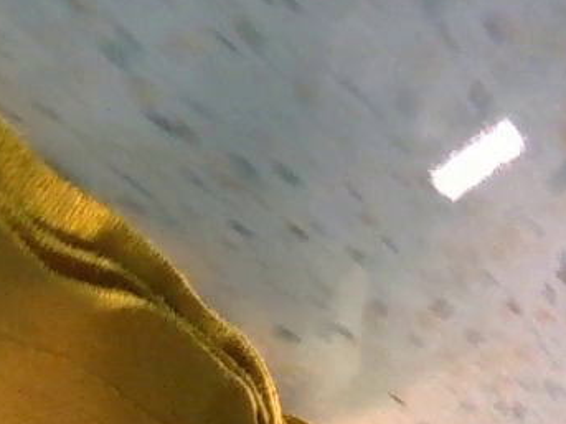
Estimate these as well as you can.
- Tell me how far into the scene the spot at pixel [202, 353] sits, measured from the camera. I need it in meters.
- Maybe 0.085m.
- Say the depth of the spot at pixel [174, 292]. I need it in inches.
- Maybe 3.3in.
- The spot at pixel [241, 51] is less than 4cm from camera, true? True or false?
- False.
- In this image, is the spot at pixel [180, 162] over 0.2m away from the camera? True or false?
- False.
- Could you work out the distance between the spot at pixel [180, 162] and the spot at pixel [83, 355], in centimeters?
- Somewhere around 3.0cm.
